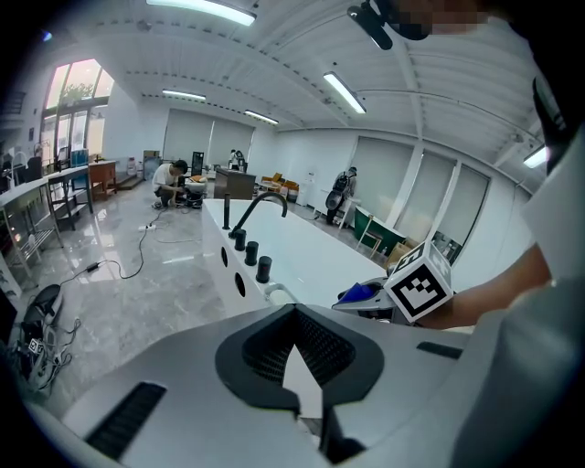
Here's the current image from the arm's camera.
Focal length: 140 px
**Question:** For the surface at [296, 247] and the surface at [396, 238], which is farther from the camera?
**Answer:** the surface at [396, 238]

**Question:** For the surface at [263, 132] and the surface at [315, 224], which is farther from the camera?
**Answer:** the surface at [263, 132]

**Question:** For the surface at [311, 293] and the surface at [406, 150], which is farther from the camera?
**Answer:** the surface at [406, 150]

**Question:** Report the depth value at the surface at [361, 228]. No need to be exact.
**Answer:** 9 ft

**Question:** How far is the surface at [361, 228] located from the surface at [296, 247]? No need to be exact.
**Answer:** 7 ft

